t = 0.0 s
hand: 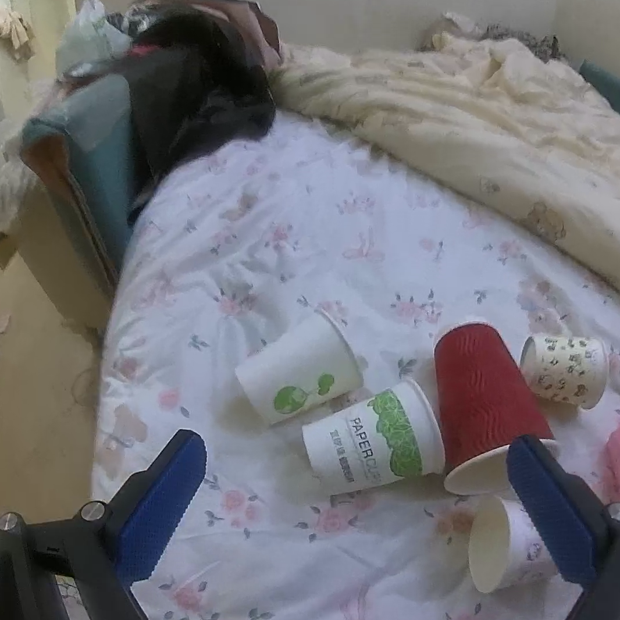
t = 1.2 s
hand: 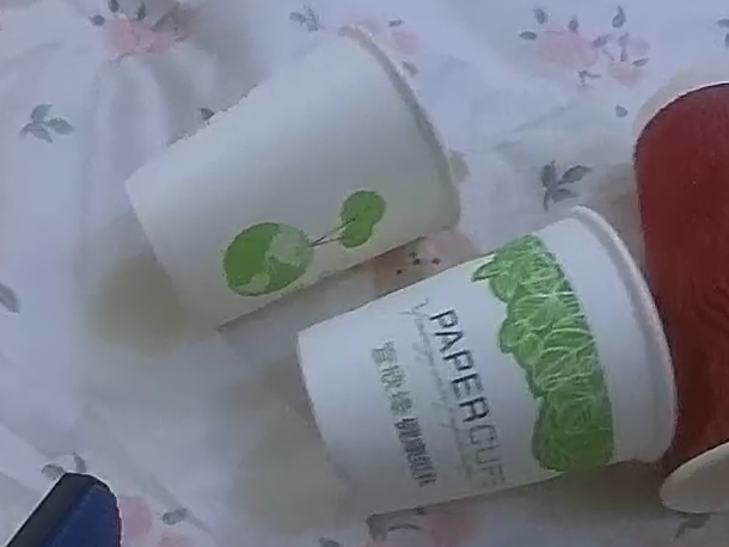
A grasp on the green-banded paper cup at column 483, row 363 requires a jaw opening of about 6 centimetres.
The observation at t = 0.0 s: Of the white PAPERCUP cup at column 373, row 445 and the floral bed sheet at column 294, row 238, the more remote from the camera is the floral bed sheet.
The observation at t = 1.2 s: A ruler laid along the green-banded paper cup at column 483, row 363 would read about 9 centimetres.
